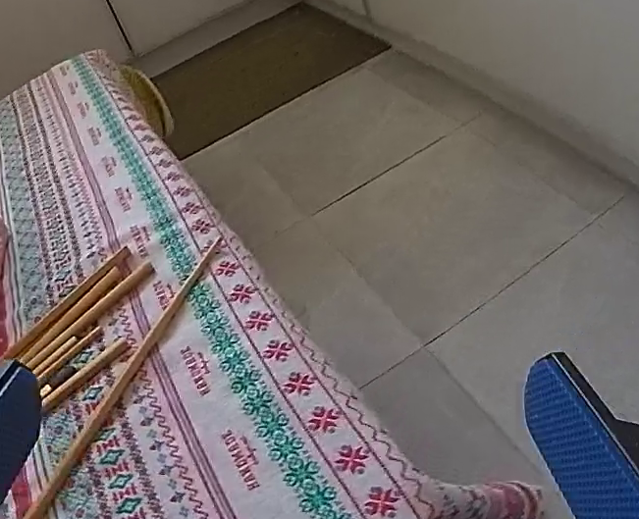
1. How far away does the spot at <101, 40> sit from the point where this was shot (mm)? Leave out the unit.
1213
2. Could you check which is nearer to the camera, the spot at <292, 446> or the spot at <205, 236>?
spot at <292, 446>
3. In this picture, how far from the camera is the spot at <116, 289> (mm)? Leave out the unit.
413
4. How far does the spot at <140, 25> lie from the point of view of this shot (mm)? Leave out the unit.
1238
